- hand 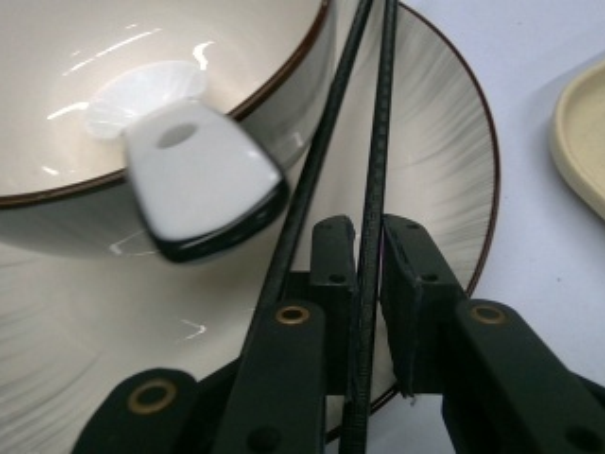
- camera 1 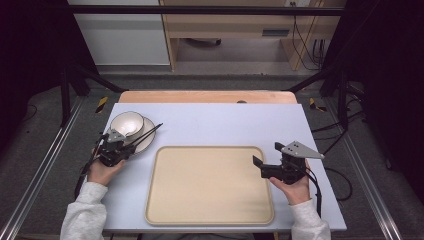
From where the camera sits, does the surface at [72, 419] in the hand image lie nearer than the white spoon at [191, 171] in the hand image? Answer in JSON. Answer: {"estimate": false}
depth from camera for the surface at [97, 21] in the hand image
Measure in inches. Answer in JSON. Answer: {"estimate_in": 5.3}
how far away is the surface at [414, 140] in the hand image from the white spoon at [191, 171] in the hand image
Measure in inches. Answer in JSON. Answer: {"estimate_in": 4.1}
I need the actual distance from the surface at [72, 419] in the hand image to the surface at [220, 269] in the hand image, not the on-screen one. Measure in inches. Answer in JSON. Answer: {"estimate_in": 2.2}
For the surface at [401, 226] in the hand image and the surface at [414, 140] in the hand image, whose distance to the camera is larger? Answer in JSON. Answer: {"estimate": "surface at [414, 140] in the hand image"}
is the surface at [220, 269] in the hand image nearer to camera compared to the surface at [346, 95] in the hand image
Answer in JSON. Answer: {"estimate": true}
